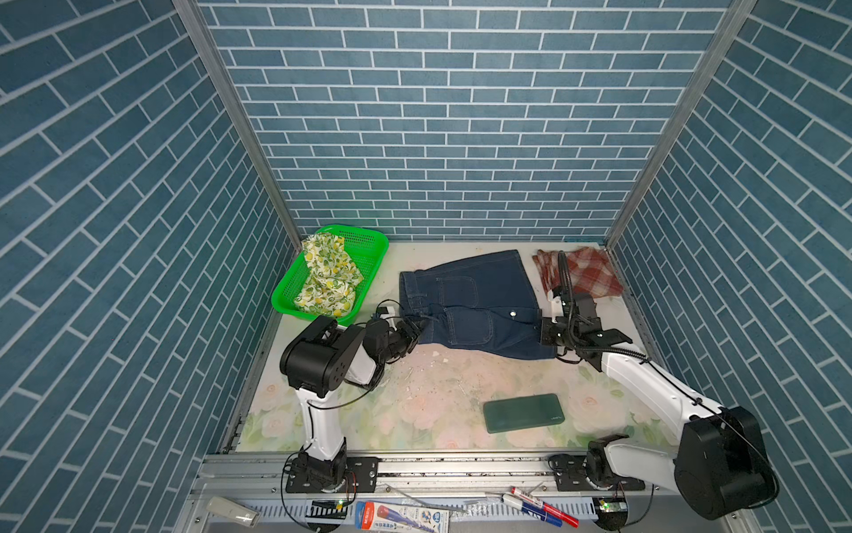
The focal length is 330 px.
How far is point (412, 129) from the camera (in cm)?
94.1
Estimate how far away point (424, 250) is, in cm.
122.7
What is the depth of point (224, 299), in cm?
85.7
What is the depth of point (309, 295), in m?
1.01
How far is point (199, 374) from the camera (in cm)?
75.8
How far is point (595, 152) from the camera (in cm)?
100.2
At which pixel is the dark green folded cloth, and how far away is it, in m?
(530, 411), 0.844 m
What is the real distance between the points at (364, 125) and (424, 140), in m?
0.17
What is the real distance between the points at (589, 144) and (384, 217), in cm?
71.1
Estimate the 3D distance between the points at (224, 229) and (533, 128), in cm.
88.8
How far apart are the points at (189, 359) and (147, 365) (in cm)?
10.4
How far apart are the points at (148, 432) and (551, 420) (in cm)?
85.8
